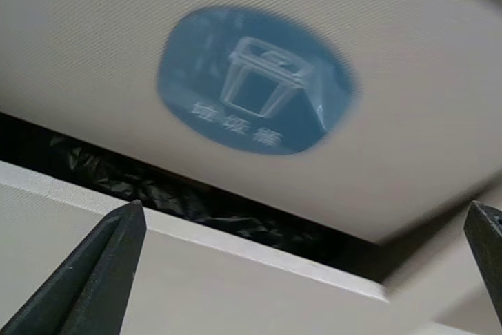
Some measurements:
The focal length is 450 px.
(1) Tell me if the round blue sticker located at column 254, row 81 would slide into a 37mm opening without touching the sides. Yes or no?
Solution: no
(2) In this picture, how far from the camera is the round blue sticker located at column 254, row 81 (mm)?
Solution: 212mm
